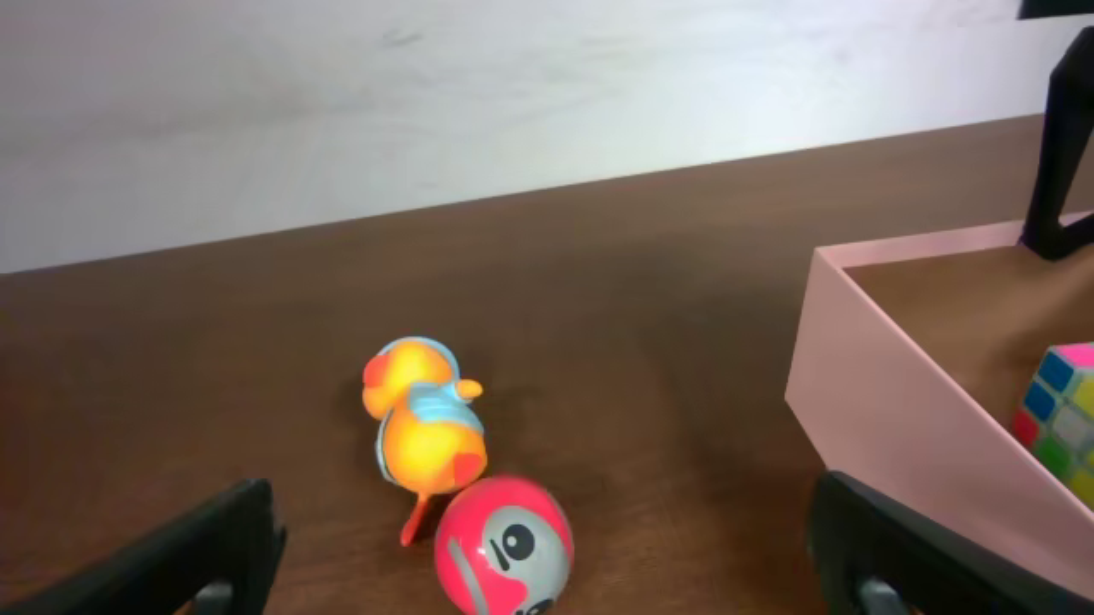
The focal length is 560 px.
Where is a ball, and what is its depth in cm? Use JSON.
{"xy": [503, 545], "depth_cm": 21.3}
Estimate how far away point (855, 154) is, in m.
0.62
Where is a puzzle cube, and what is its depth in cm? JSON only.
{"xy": [1053, 419], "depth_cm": 23.4}
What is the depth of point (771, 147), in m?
0.64
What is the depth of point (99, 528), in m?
0.30
